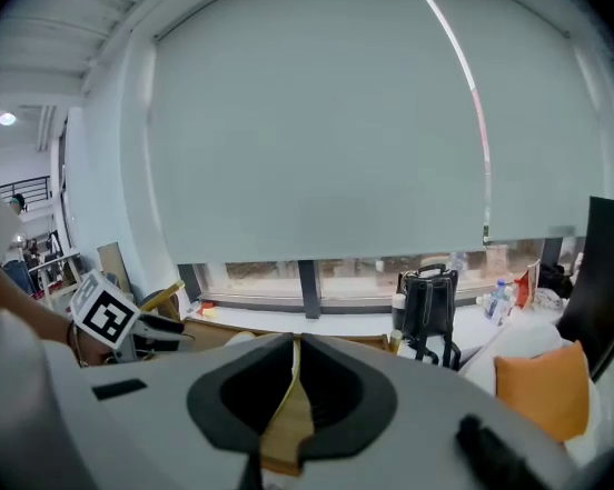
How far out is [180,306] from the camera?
979 millimetres

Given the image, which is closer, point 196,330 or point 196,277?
point 196,330

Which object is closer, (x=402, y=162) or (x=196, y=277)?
(x=402, y=162)

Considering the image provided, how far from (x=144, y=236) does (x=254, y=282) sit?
829 mm

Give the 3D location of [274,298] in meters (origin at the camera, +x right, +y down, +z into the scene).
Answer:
(-0.213, 0.350, 1.052)

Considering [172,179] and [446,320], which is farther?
[172,179]

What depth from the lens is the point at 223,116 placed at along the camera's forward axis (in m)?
0.62

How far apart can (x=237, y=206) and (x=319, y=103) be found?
0.56 metres

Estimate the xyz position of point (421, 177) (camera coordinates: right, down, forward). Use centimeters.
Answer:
(44.0, -26.3, 56.2)

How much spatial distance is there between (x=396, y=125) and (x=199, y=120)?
900 millimetres

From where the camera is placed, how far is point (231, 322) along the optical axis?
90.8 cm

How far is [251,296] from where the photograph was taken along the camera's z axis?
1101 mm

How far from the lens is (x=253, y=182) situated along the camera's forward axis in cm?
68.8

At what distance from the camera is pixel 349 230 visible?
2.198ft

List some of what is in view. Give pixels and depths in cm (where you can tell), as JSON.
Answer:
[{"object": "pale blind", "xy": [316, 136], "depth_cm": 59.3}, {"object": "window", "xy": [360, 271]}]

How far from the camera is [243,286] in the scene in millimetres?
1235

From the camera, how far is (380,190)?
60.7cm

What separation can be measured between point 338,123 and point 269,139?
28.2cm
